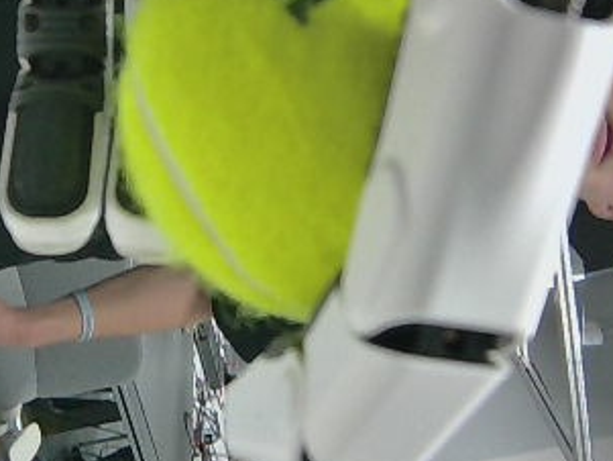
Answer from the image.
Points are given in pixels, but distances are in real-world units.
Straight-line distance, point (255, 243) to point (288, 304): 1 centimeter.
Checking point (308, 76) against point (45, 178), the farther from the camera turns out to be point (45, 178).
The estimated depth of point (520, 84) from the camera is 8 centimeters.
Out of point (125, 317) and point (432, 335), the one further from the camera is point (125, 317).
